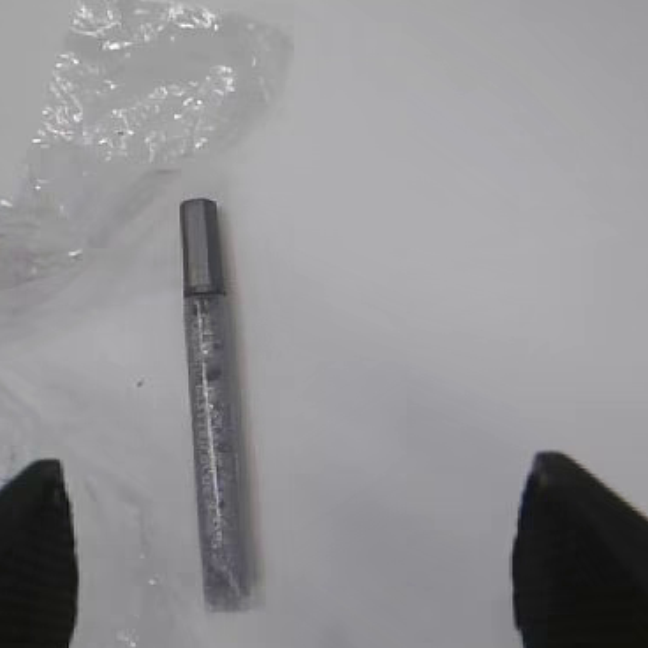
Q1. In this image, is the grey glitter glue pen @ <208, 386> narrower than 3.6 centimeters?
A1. yep

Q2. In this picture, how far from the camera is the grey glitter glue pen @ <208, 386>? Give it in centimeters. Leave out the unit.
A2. 27.0

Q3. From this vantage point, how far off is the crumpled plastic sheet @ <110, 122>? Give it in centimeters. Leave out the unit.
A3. 30.4

